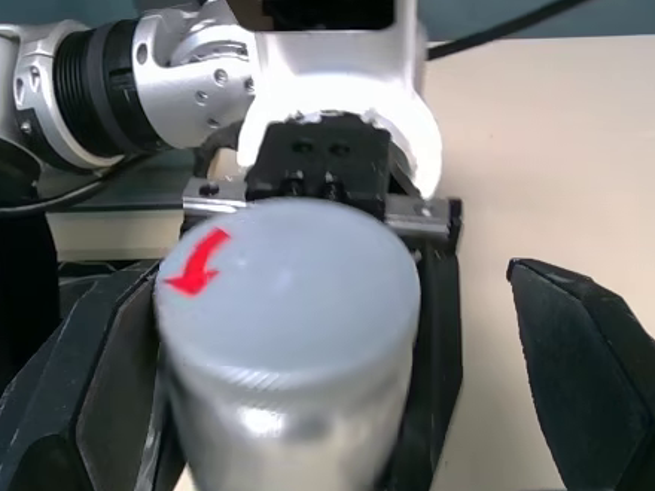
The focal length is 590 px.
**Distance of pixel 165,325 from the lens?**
Pixel 165,325 sits 4.1 inches from the camera.

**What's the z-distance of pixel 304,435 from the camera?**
The distance from the camera to pixel 304,435 comes out to 4.1 inches.

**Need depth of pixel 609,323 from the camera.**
Relative to the camera, pixel 609,323 sits at a depth of 3.9 inches.

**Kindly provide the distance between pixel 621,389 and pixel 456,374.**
Going straight from pixel 621,389 to pixel 456,374 covers 2.5 inches.

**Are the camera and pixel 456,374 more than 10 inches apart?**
no

